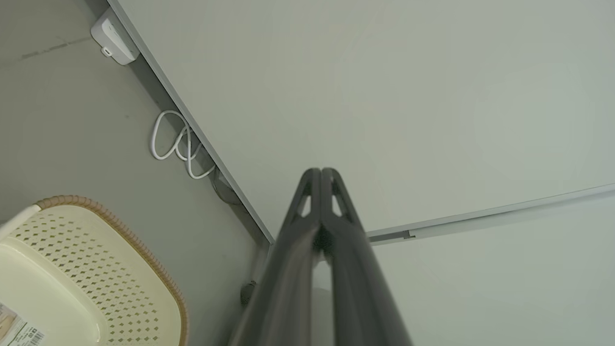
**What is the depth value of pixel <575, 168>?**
67.7 centimeters.

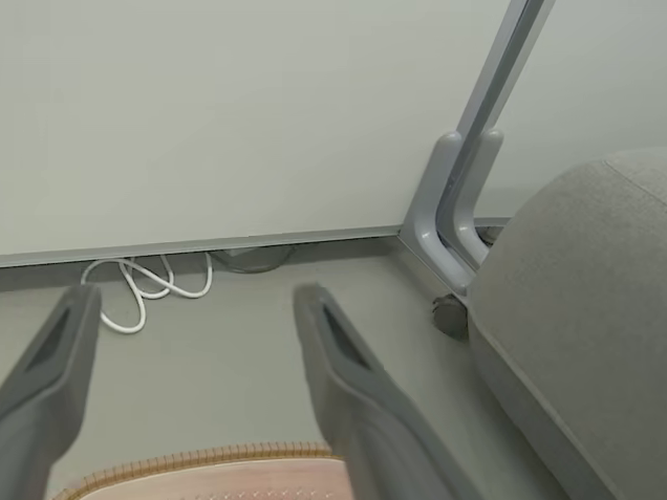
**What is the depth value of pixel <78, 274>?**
70.2 centimeters.

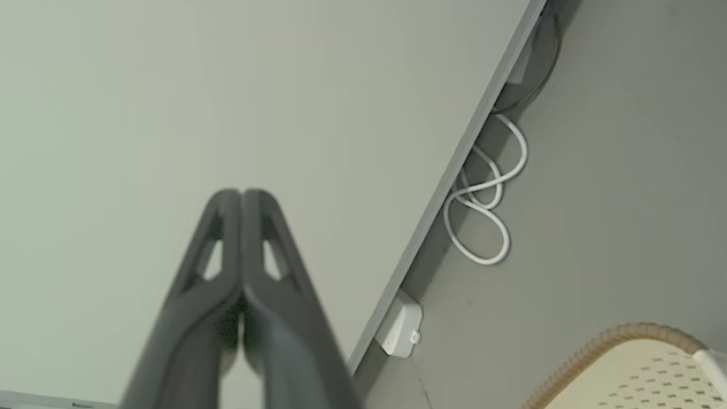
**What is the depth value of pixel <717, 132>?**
57.3 centimeters.

